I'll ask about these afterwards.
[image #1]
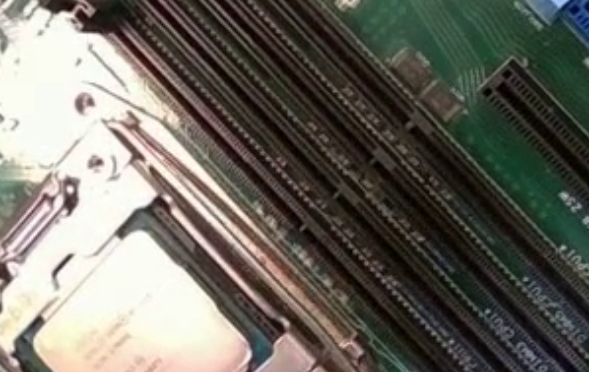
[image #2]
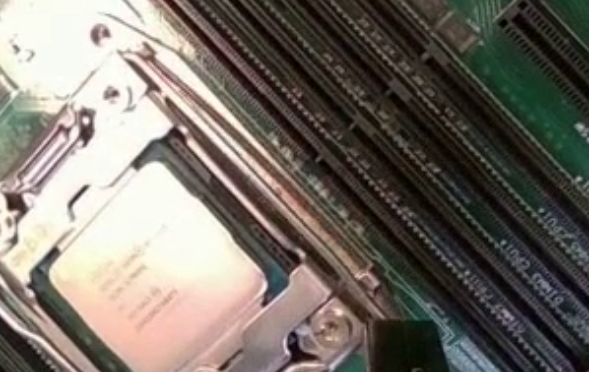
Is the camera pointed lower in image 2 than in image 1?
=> yes
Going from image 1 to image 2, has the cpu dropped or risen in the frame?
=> risen
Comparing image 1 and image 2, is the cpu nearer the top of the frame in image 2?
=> yes
